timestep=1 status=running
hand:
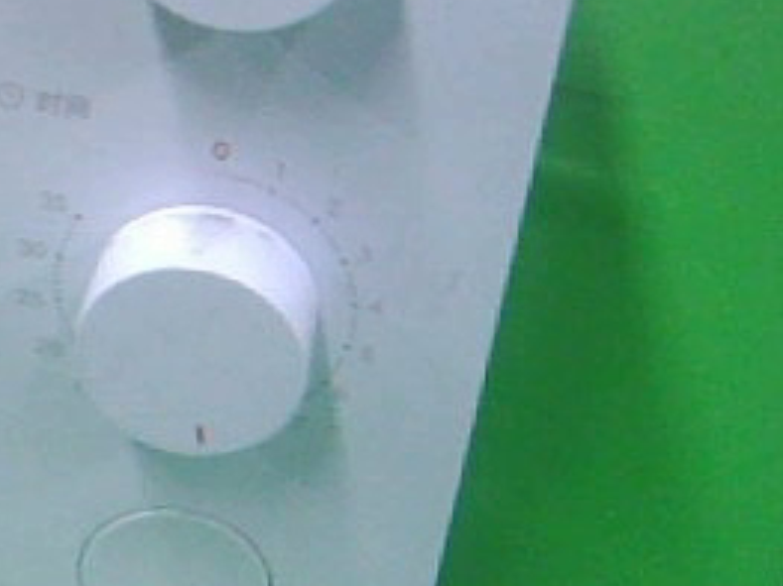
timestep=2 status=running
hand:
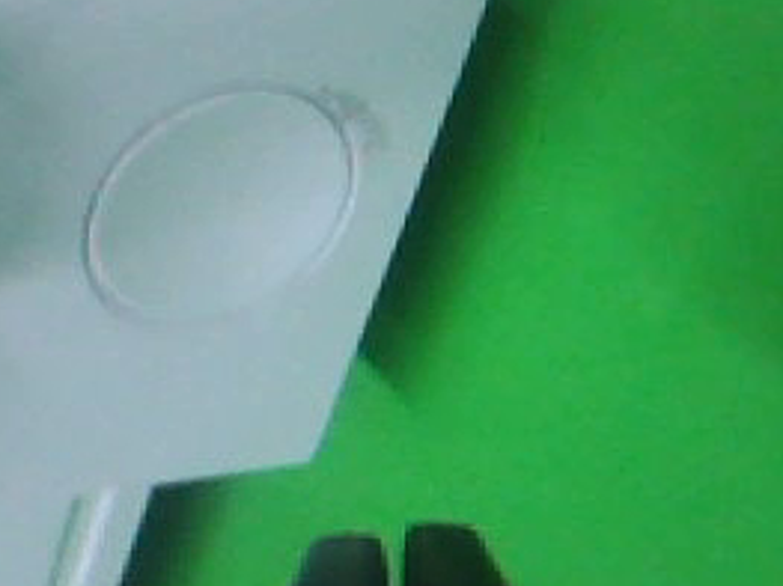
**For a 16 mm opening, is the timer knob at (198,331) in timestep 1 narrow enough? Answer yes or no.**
no

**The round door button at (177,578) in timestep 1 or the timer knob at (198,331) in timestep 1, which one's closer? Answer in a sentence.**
Depth-wise, of the timer knob at (198,331) in timestep 1 and the round door button at (177,578) in timestep 1, the nearer is the timer knob.

